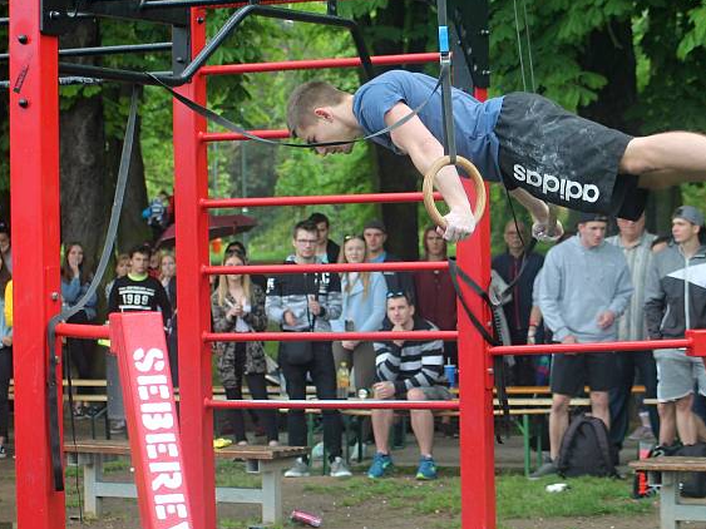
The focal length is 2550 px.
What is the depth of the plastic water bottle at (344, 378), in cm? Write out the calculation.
Opposite edges: (343, 361), (345, 398)
Real span ≈ 27.1 cm
Span in pixels = √((345 - 343)² + (398 - 361)²) = 37 px
Distance from the camera = focal length × real span / span in pixels = 2550 × 27.1 / 37 = 1867.7 cm
